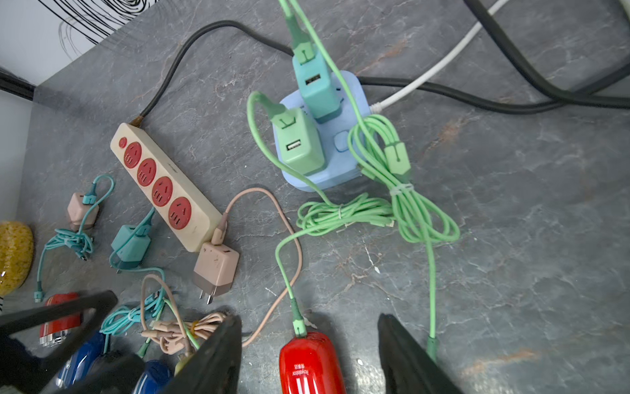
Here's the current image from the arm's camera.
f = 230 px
**Need the closer of the surface at (469, 297) and the surface at (207, 37) to the camera. Use a full sentence.**
Measured from the camera, the closer of the surface at (469, 297) and the surface at (207, 37) is the surface at (469, 297).

**Need the closer of the surface at (444, 211) and the surface at (308, 195) to the camera. Use a full sentence.**
Measured from the camera, the closer of the surface at (444, 211) and the surface at (308, 195) is the surface at (444, 211).

**Need the closer of the surface at (173, 155) and the surface at (323, 327) to the camera. Use a full sentence.**
Measured from the camera, the closer of the surface at (173, 155) and the surface at (323, 327) is the surface at (323, 327).

**Estimate the camera's range to the surface at (271, 318). Use a full sentence.**
Looking through the camera, the surface at (271, 318) is about 24.1 centimetres away.

**I'd like to know the distance between the surface at (469, 297) and the surface at (308, 195). Use a full sentence.**
The surface at (469, 297) and the surface at (308, 195) sit about 16.5 centimetres from each other.

**Estimate how far the surface at (323, 327) lies from the surface at (271, 318) in the physical scene. Use a full sentence.**
Measured in 3D, the distance from the surface at (271, 318) to the surface at (323, 327) is 5.8 centimetres.

